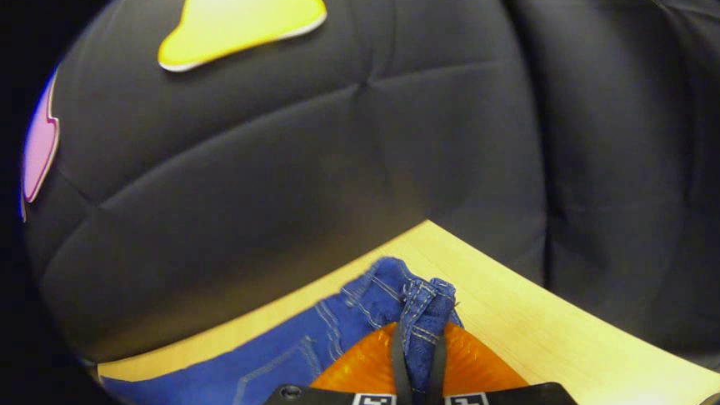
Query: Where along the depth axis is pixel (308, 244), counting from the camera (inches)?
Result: The camera is 11.9 in from pixel (308, 244).
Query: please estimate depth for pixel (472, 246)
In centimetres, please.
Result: The camera is 41.0 cm from pixel (472, 246).
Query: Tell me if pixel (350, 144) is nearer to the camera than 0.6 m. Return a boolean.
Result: true
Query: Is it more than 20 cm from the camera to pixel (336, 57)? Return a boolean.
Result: true
